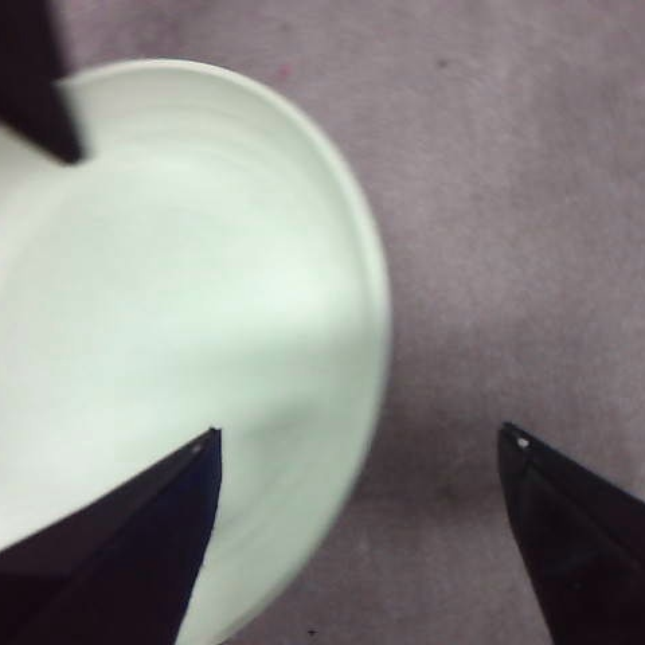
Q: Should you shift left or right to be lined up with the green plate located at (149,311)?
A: left
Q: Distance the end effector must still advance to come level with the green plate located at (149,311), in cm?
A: 10.3
